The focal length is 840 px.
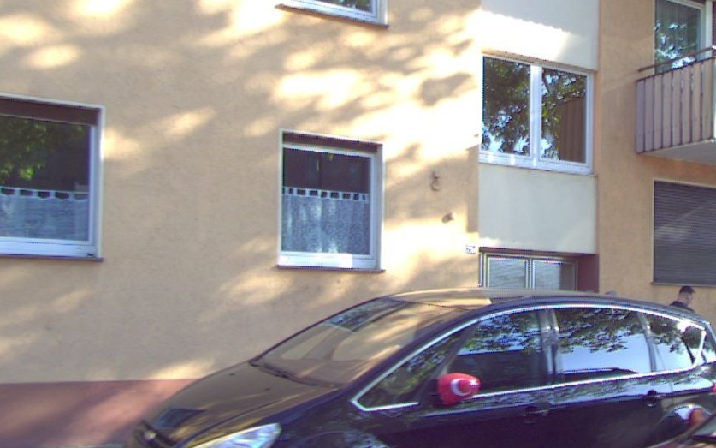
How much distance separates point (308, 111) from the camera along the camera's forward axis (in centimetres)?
966

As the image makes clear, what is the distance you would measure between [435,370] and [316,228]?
16.8ft

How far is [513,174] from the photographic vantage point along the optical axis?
1107 cm

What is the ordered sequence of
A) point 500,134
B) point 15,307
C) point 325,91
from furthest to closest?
1. point 500,134
2. point 325,91
3. point 15,307

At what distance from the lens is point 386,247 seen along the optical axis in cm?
1002

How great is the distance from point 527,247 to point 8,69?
670 centimetres

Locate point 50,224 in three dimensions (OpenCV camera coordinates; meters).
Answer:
(-3.03, 0.01, 8.53)

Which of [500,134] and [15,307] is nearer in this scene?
[15,307]

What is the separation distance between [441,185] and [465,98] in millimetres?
1137

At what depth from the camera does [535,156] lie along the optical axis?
1133cm

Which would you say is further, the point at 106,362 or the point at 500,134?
the point at 500,134

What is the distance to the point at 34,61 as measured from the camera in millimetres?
8414

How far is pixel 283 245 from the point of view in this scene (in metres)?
9.57

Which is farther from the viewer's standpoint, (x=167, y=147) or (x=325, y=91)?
(x=325, y=91)

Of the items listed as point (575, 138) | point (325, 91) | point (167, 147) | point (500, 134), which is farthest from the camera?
point (500, 134)

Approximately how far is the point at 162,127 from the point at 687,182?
26.1 ft

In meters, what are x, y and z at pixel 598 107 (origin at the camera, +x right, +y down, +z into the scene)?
(3.36, -1.55, 11.75)

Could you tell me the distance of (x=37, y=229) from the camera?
27.8 feet

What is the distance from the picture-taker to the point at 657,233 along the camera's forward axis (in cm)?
1228

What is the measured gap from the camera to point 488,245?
1118 centimetres

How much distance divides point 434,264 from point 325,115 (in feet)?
7.15

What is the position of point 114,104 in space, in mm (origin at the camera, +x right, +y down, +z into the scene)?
(-2417, -1123, 8667)

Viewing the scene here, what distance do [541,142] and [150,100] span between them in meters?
6.19
